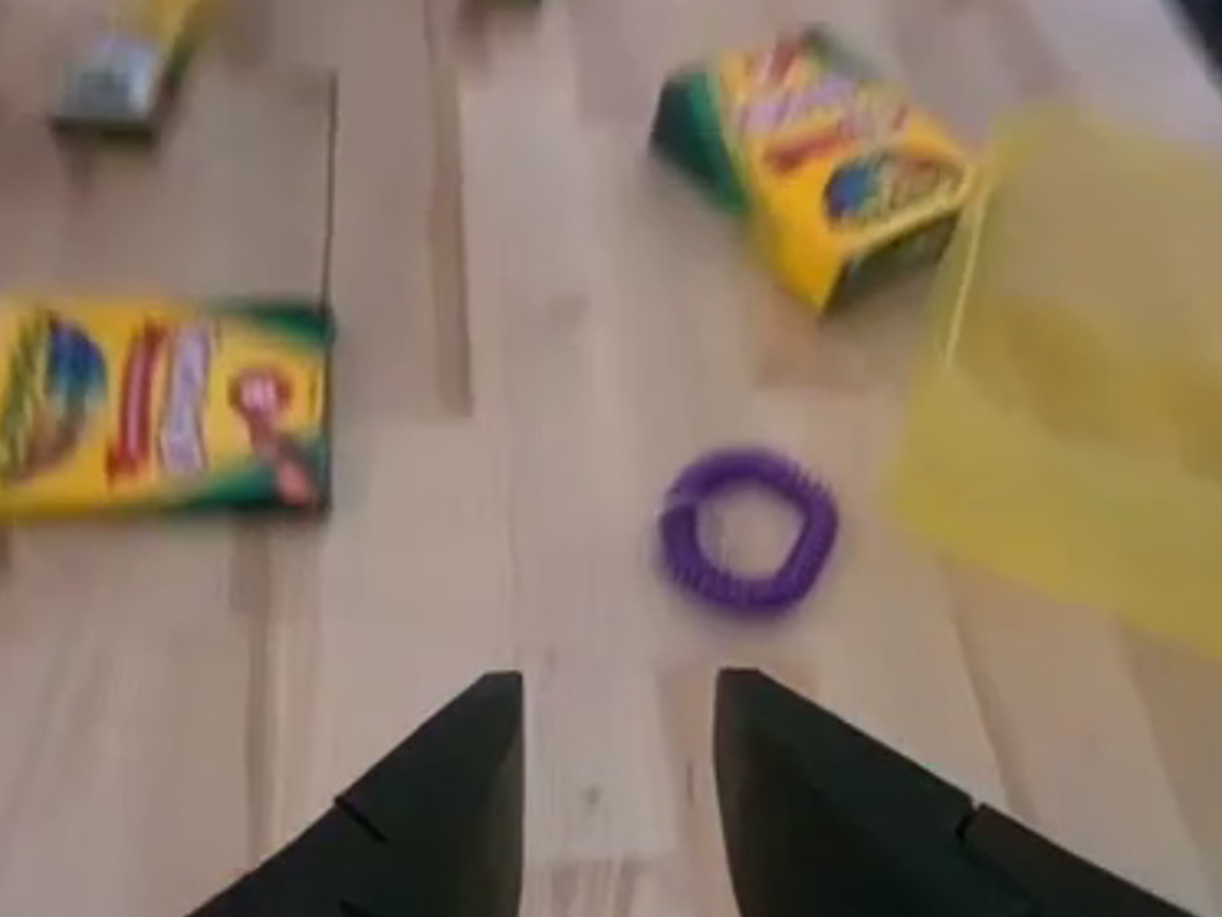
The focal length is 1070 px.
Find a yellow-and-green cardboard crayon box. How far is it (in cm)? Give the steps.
Location: (803, 136)
Edge pixels: (717, 58), (919, 260)
Size in pixels = √((919 - 717)² + (260 - 58)²) = 286 px
Real size ≈ 10.1 cm
Distance from the camera = focal length × real size / size in pixels = 1070 × 10.1 / 286 = 37.8 cm
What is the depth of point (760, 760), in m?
0.092
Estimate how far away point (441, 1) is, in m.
0.421
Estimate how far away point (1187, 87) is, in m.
0.441
